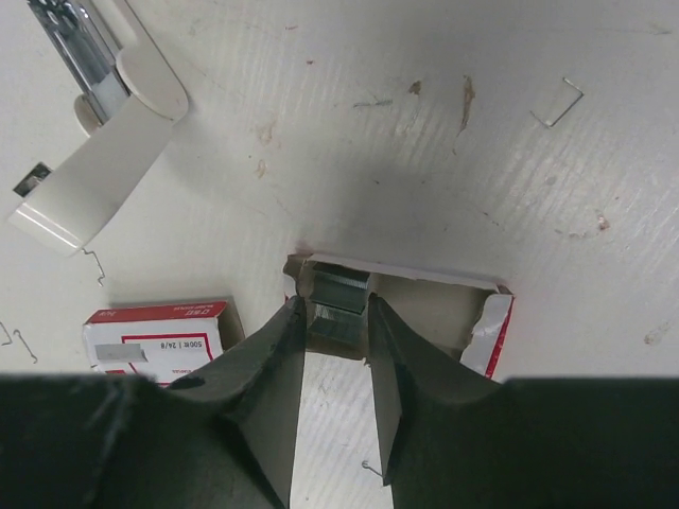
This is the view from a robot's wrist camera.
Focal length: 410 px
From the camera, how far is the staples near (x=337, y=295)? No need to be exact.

15cm.

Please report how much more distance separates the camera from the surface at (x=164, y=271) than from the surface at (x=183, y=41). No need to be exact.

3cm.

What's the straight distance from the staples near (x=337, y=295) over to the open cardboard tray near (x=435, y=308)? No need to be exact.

4cm.

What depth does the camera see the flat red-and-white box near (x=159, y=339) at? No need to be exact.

17cm.

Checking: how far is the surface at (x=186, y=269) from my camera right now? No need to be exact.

17cm.

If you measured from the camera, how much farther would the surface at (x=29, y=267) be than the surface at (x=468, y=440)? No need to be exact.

15cm.

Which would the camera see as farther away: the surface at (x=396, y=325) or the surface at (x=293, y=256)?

The surface at (x=293, y=256).

